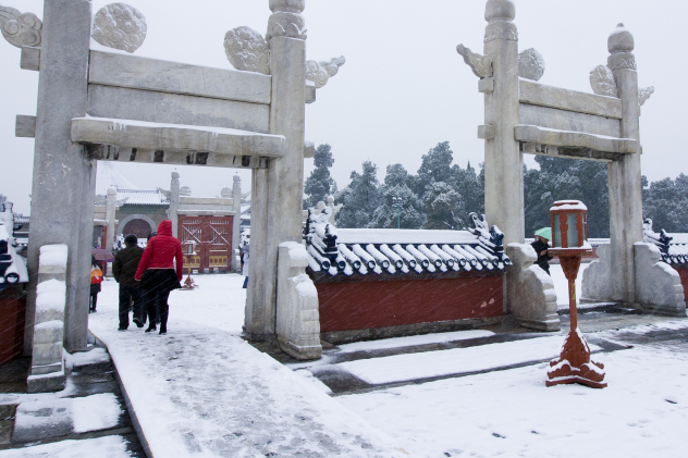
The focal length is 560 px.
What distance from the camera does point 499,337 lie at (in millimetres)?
6855

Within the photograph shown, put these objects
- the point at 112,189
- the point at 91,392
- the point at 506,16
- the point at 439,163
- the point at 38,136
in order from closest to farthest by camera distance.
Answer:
the point at 91,392, the point at 38,136, the point at 506,16, the point at 112,189, the point at 439,163

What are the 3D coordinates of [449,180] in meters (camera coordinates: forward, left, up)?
(36.93, -7.16, 3.32)

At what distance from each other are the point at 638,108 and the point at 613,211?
6.13ft

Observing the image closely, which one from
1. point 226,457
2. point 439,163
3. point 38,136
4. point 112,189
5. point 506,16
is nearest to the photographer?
point 226,457

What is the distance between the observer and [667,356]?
567cm

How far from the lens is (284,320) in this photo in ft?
21.0

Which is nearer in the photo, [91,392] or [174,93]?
[91,392]

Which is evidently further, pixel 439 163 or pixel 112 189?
pixel 439 163

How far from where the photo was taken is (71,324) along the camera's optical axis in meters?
6.17

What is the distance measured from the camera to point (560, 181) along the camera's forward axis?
31.1 m

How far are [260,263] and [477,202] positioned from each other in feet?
91.6

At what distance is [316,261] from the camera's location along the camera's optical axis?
21.7 ft

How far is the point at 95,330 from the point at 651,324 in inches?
298

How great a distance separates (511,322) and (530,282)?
2.24 ft

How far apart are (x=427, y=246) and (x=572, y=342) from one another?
3.08 metres

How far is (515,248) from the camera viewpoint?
307 inches

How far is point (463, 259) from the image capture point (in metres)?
7.37

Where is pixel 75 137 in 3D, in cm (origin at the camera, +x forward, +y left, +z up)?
(592, 263, 93)

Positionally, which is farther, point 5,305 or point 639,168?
point 639,168

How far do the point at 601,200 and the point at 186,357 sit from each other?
30420 mm

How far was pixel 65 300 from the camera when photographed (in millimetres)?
5825

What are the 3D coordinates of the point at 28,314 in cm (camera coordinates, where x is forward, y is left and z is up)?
(588, 294, -78)
